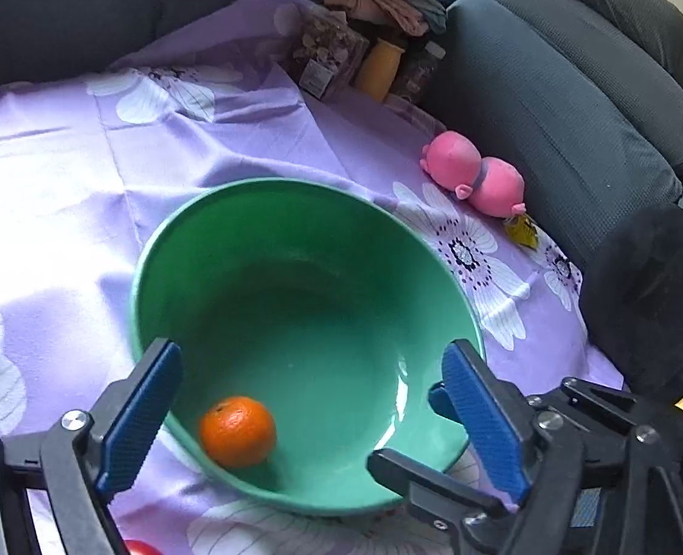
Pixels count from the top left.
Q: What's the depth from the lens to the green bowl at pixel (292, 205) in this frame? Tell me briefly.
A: It's about 25.7 centimeters away.
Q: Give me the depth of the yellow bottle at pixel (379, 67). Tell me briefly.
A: Its depth is about 61.8 centimeters.
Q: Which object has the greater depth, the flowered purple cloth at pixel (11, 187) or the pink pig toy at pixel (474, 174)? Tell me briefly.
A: the pink pig toy
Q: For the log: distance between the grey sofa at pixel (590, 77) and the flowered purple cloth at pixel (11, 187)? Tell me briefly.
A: Somewhere around 100.5 centimeters.
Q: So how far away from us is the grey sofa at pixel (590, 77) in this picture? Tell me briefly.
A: 61.2 centimeters, roughly.
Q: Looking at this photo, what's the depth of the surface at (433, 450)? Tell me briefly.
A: I'd estimate 18.8 centimeters.
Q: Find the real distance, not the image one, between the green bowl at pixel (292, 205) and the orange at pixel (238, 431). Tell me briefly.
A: About 15.4 centimeters, straight-line.
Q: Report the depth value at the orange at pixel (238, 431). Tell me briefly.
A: Roughly 17.5 centimeters from the viewpoint.
